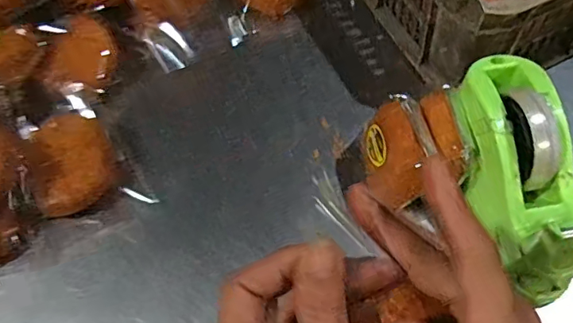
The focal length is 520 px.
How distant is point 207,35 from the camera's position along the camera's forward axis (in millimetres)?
612

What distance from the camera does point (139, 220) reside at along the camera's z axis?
519 millimetres

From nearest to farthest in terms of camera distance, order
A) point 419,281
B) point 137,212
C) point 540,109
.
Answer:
1. point 419,281
2. point 540,109
3. point 137,212

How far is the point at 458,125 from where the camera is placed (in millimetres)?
447

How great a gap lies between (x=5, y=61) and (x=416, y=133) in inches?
15.76

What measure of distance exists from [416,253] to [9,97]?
43.6 cm

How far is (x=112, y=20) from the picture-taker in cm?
58.3

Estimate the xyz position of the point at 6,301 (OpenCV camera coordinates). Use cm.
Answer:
(-25.0, 12.5, 49.0)

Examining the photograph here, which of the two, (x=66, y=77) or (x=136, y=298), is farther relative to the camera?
(x=66, y=77)

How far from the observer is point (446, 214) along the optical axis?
0.21 m

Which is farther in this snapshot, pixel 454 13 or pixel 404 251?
pixel 454 13

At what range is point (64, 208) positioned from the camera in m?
0.50

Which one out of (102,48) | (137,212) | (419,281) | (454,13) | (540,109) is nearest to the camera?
(419,281)

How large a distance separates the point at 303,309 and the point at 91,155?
36.1cm

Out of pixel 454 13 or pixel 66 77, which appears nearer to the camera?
pixel 454 13

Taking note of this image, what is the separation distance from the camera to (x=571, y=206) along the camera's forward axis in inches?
16.36

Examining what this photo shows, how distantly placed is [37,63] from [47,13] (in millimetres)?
54

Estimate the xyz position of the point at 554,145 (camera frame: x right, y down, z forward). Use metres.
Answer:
(0.214, -0.012, 0.404)

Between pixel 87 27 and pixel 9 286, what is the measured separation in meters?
0.27

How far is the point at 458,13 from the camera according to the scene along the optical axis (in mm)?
464

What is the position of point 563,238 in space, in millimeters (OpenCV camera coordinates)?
(200, 55, 366)

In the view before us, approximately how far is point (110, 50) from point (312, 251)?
1.442ft

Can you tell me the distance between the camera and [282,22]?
24.30 inches
